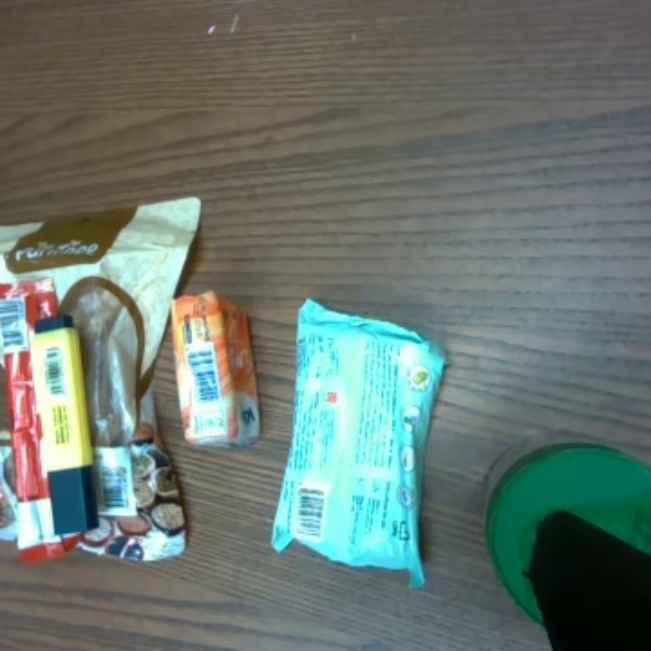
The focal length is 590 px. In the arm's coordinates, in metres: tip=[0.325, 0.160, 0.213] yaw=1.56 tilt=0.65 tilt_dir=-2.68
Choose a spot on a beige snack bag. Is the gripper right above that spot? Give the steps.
Beige snack bag: pixel (111, 252)
Spot straight below the gripper: (392, 453)
Error right in the picture ≈ -0.152 m
Error up in the picture ≈ 0.108 m
Picture right, in the arm's axes = (cos(yaw), sin(yaw)) = (cos(1.56), sin(1.56)) = (0.011, 1.000)
Picture up, in the arm's axes = (-sin(yaw), cos(yaw)) = (-1.000, 0.011)
Move = error right · picture right + error up · picture up = -0.152 · (0.011, 1.000) + 0.108 · (-1.000, 0.011) = (-0.110, -0.151) m
Goal = tip + move = (0.325, 0.160) + (-0.110, -0.151) = (0.215, 0.009) m
Distance to move = √((-0.110)² + (-0.151)²) = 0.187 m
Lined up (within 0.02 m)? 0.187 ≥ 0.02, so no
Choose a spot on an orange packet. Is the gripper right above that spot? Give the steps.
Orange packet: pixel (208, 319)
Spot straight below the gripper: (392, 453)
Error right in the picture ≈ -0.086 m
Error up in the picture ≈ 0.065 m
Picture right, in the arm's axes = (cos(yaw), sin(yaw)) = (cos(1.56), sin(1.56)) = (0.011, 1.000)
Picture up, in the arm's axes = (-sin(yaw), cos(yaw)) = (-1.000, 0.011)
Move = error right · picture right + error up · picture up = -0.086 · (0.011, 1.000) + 0.065 · (-1.000, 0.011) = (-0.066, -0.085) m
Goal = tip + move = (0.325, 0.160) + (-0.066, -0.085) = (0.259, 0.075) m
Distance to move = √((-0.066)² + (-0.085)²) = 0.108 m
Lined up (within 0.02 m)? 0.108 ≥ 0.02, so no
